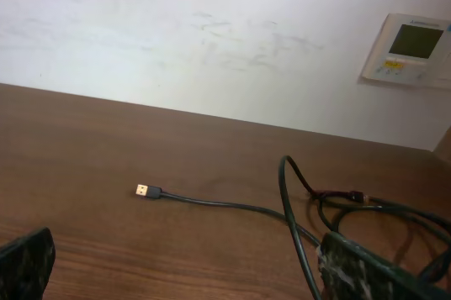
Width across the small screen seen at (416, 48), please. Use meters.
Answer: Approx. 0.076 m.
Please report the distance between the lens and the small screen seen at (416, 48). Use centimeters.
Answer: Approx. 52.0 cm.
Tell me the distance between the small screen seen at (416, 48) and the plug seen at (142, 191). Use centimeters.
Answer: Approx. 58.0 cm.
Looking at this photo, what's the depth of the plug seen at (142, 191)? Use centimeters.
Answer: Approx. 34.3 cm.
